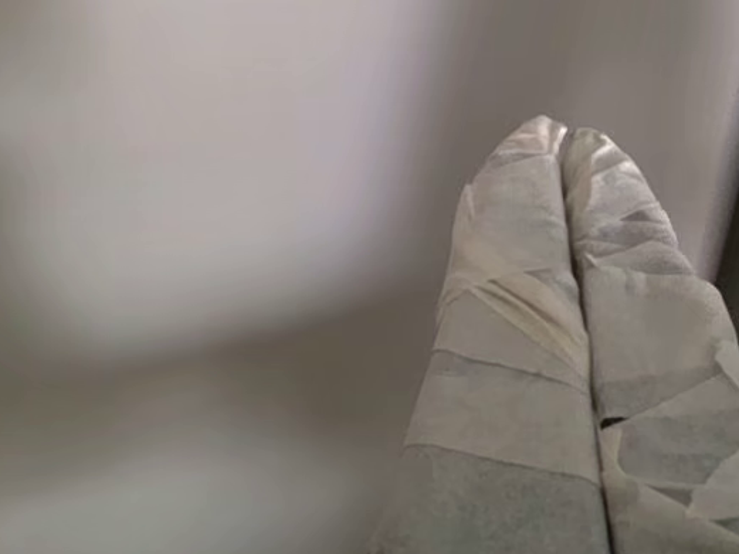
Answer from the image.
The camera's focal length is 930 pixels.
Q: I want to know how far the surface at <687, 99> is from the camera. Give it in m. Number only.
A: 0.526
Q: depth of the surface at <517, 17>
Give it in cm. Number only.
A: 43.1
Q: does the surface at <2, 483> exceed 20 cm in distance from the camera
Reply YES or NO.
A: YES.
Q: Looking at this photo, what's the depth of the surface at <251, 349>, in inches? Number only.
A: 20.7
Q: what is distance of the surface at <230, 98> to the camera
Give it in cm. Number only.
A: 40.0
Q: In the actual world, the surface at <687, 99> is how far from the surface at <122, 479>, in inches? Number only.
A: 15.7
